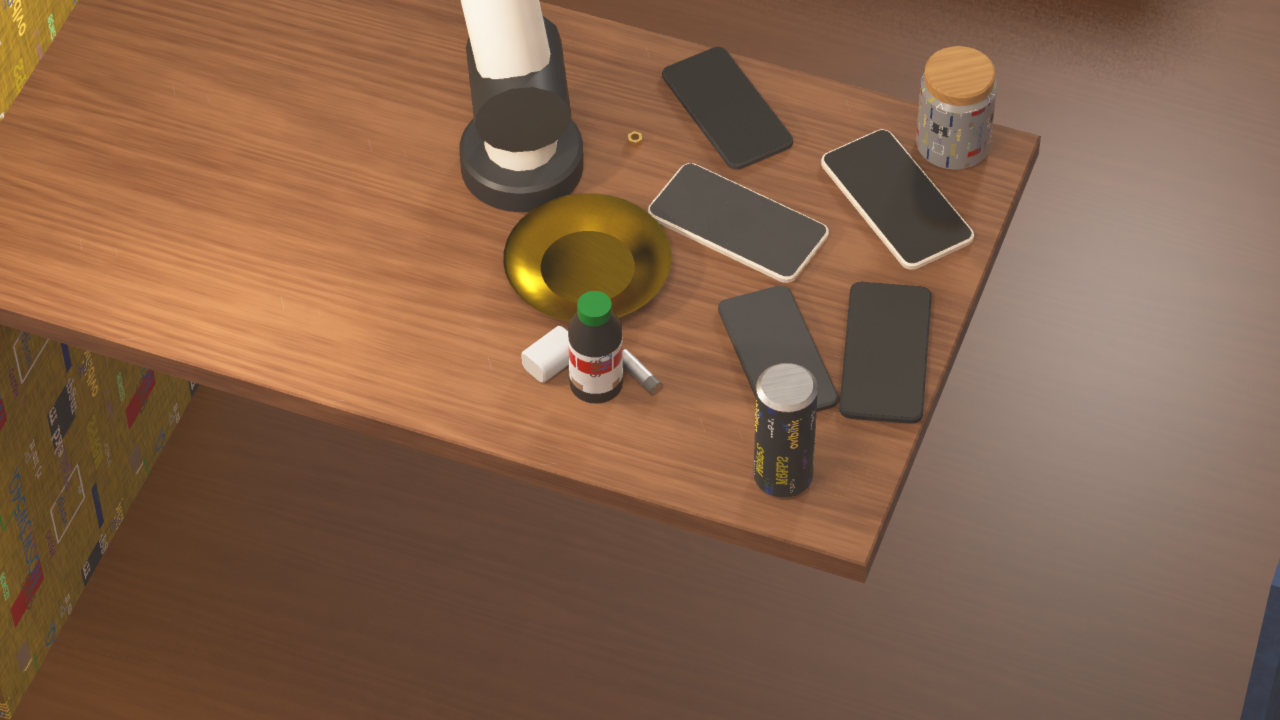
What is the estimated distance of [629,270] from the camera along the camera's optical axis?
339.3 centimetres

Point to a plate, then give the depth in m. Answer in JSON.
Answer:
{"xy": [586, 254], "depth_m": 3.405}

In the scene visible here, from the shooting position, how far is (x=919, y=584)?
160.88 inches

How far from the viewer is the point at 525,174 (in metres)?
3.425

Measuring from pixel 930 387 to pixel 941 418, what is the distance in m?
0.924

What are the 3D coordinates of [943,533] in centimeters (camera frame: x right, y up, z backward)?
(34.3, -19.6, -412.9)

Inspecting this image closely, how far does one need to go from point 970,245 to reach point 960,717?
2.466 ft

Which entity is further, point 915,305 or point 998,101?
point 998,101

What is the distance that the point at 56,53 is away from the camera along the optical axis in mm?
3572

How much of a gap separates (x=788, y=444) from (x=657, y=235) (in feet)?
1.055

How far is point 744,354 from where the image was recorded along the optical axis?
3.326 metres

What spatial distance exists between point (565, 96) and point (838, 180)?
28.8 centimetres

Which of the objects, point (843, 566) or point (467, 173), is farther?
point (467, 173)

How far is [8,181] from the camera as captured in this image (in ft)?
11.384

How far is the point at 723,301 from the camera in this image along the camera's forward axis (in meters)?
3.364

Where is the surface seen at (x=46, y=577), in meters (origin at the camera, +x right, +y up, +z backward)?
(-0.645, -0.236, -3.968)

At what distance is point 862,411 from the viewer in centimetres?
328.5

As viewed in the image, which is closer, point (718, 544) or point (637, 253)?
point (637, 253)
